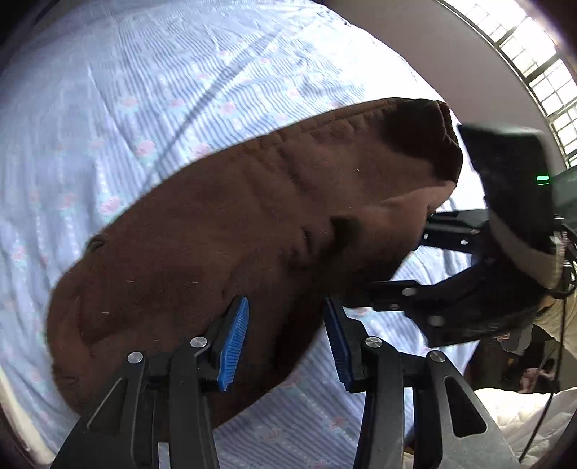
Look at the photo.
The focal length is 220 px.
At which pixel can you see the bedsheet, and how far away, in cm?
(144, 90), 19.0 cm
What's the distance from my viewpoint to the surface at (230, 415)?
Approx. 15.0 cm.
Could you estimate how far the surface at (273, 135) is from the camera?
Approx. 20.1 cm.
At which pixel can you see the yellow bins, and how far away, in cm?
No yellow bins in this image.
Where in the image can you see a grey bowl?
Not in view.
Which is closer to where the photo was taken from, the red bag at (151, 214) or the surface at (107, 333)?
Not in frame.
